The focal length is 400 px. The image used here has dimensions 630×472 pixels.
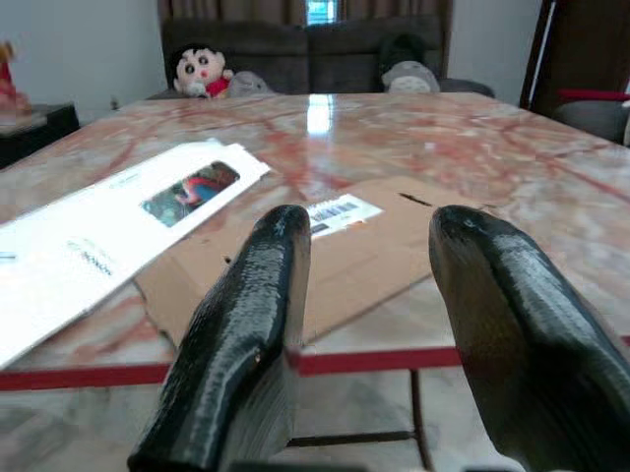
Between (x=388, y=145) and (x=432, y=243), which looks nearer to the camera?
(x=432, y=243)

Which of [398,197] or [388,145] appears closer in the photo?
[398,197]

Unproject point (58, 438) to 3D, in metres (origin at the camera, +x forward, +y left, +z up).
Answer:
(0.929, 0.603, -0.485)

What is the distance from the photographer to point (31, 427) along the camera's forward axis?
95.5 centimetres

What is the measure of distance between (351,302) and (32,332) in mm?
193

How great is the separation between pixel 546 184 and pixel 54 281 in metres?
0.491

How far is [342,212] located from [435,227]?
0.915 ft

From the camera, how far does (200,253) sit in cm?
31.2

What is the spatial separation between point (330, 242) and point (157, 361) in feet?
0.507

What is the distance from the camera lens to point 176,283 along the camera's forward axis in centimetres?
27.9

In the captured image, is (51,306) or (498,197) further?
(498,197)

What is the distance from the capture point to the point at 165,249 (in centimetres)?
33.3

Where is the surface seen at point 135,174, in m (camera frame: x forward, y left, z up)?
(0.397, 0.181, 0.057)

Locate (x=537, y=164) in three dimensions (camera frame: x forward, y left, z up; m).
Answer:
(0.525, -0.293, 0.088)

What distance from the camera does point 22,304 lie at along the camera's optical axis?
0.242 meters

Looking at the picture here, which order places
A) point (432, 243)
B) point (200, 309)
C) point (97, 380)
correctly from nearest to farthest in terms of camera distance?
point (200, 309) → point (432, 243) → point (97, 380)

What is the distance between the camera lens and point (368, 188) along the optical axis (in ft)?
1.386

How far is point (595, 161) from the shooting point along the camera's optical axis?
21.06 inches

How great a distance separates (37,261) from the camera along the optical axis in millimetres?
270

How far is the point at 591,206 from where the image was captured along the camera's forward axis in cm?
40.7

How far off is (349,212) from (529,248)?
0.999ft

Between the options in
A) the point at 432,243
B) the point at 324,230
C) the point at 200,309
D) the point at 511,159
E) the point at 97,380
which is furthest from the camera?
the point at 511,159

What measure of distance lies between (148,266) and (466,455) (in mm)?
888
